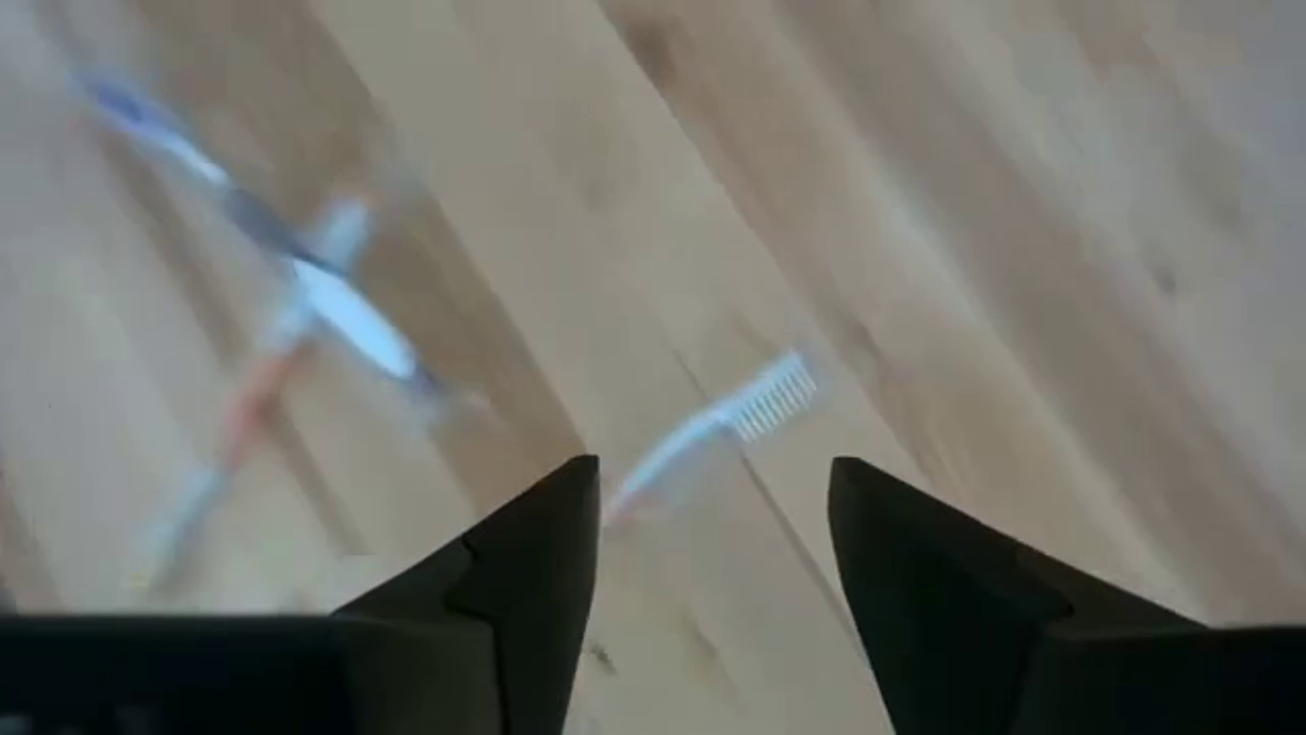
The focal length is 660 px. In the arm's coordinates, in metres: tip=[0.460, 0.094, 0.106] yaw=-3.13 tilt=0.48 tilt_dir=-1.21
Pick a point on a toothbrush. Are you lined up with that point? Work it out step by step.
Toothbrush: pixel (778, 395)
Spot straight below the gripper: (746, 456)
Error right in the picture ≈ 0.010 m
Error up in the picture ≈ 0.020 m
Picture right, in the arm's axes = (cos(yaw), sin(yaw)) = (cos(-3.13), sin(-3.13)) = (-1.000, -0.012)
Picture up, in the arm's axes = (-sin(yaw), cos(yaw)) = (0.012, -1.000)
Move = error right × picture right + error up × picture up = 0.010 × (-1.000, -0.012) + 0.020 × (0.012, -1.000) = (-0.010, -0.020) m
Goal = tip + move = (0.460, 0.094) + (-0.010, -0.020) = (0.450, 0.074) m
Distance to move = √((-0.010)² + (-0.020)²) = 0.022 m
Lined up (within 0.02 m)? 0.022 ≥ 0.02, so no
